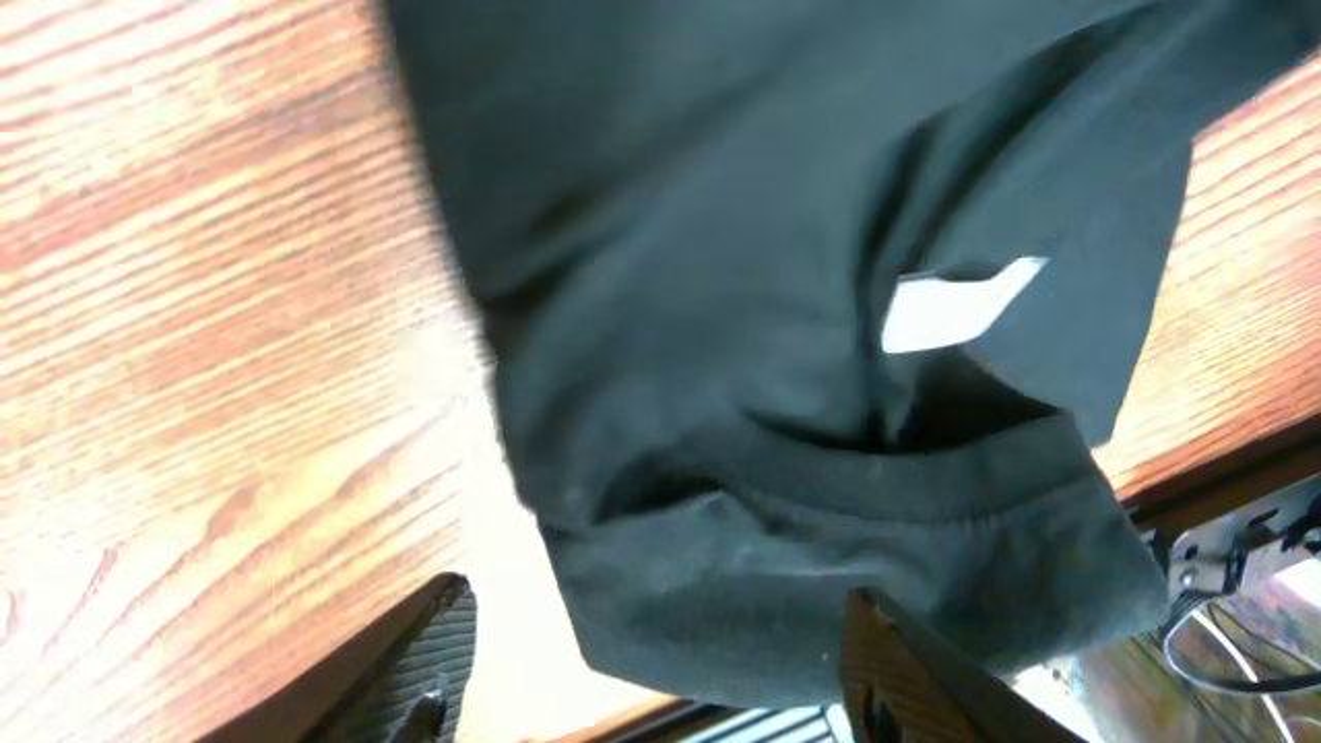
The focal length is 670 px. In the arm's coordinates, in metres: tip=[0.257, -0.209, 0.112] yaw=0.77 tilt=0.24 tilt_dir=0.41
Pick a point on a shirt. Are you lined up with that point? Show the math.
Shirt: pixel (828, 372)
Going straight down, the gripper lands at: (572, 291)
Gap right in the image ≈ 0.082 m
Gap up in the image ≈ -0.036 m
Image right, in the arm's axes = (cos(yaw), sin(yaw)) = (cos(0.77), sin(0.77)) = (0.718, 0.696)
Image up, in the arm's axes = (-sin(yaw), cos(yaw)) = (-0.696, 0.718)
Move = gap right × image right + gap up × image up = 0.082 × (0.718, 0.696) + (-0.036) × (-0.696, 0.718) = (0.084, 0.031) m
Target = tip + move = (0.257, -0.209) + (0.084, 0.031) = (0.341, -0.178) m
Length of the move = √(0.084² + 0.031²) = 0.090 m
Lined up (within 0.02 m)? 0.090 ≥ 0.02, so no
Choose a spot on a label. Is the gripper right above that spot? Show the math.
Label: pixel (954, 306)
Going straight down, the gripper lands at: (572, 291)
Gap right in the image ≈ 0.123 m
Gap up in the image ≈ -0.014 m
Image right, in the arm's axes = (cos(yaw), sin(yaw)) = (cos(0.77), sin(0.77)) = (0.718, 0.696)
Image up, in the arm's axes = (-sin(yaw), cos(yaw)) = (-0.696, 0.718)
Move = gap right × image right + gap up × image up = 0.123 × (0.718, 0.696) + (-0.014) × (-0.696, 0.718) = (0.098, 0.076) m
Target = tip + move = (0.257, -0.209) + (0.098, 0.076) = (0.355, -0.133) m
Length of the move = √(0.098² + 0.076²) = 0.124 m
Lined up (within 0.02 m)? 0.124 ≥ 0.02, so no
